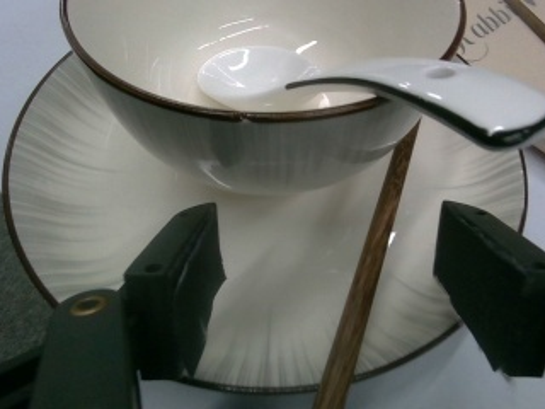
So how far away from us is the spot at pixel 271,217 in this picture, in millimetres? Just the number.
144
Is the spot at pixel 223,28 nearer than 400 mm to the camera or not? Write 1 for yes and 0 for no.
1
I'd like to know the distance between the spot at pixel 26,50 and the spot at pixel 234,184. Measure in millimetres. Just the number.
183
Compute the depth of the spot at pixel 48,91 in camera coordinates. Measure in millimetres. Just the number.
145
From where the camera sits, does the spot at pixel 234,184 lie nearer than the spot at pixel 234,324? Write 1 for yes and 0 for no.
1
How far is the spot at pixel 223,28 from the spot at pixel 48,91, in millimetres? Just the number.
72
